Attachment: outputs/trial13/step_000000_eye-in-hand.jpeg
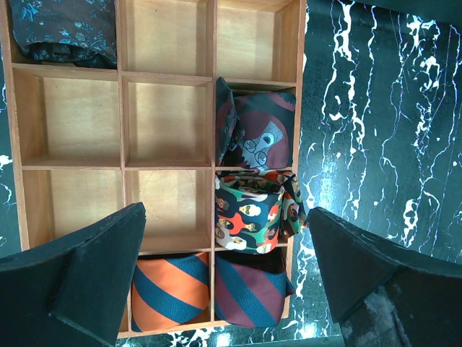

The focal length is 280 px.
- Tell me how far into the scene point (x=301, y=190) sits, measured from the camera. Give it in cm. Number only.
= 35.2
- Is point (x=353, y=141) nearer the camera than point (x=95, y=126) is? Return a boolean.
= false
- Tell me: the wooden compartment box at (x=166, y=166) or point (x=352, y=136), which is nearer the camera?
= wooden compartment box at (x=166, y=166)
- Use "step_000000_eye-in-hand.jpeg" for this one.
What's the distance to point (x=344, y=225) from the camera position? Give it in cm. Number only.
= 11.4
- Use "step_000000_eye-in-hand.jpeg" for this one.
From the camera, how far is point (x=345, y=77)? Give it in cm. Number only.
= 34.1
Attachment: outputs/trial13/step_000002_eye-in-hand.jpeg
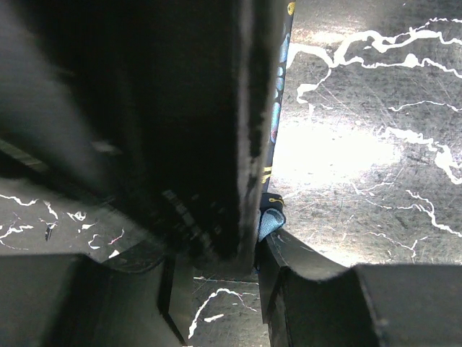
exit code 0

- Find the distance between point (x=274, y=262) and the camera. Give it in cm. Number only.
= 7.7
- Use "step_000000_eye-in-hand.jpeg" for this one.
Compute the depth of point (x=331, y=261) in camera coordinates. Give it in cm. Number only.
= 12.0
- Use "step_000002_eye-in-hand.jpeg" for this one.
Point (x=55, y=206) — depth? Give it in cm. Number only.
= 15.5
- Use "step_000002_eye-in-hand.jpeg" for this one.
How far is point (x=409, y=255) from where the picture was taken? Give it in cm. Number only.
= 15.5
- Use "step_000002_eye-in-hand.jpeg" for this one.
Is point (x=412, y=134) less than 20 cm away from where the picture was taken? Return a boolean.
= true
